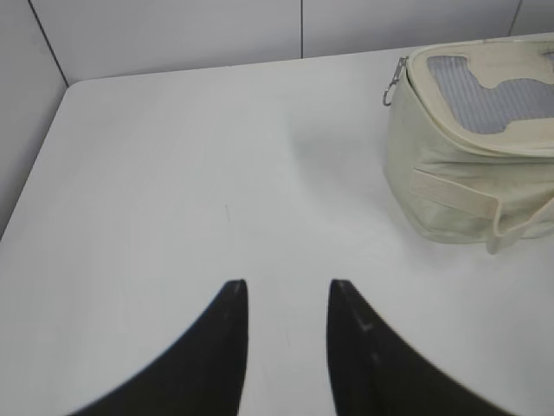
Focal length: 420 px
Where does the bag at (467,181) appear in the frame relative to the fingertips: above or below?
In the frame, the bag at (467,181) is above the fingertips.
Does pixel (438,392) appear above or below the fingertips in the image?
In the image, pixel (438,392) is below the fingertips.
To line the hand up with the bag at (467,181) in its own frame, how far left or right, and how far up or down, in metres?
It's 0.157 meters to the right and 0.045 meters down.
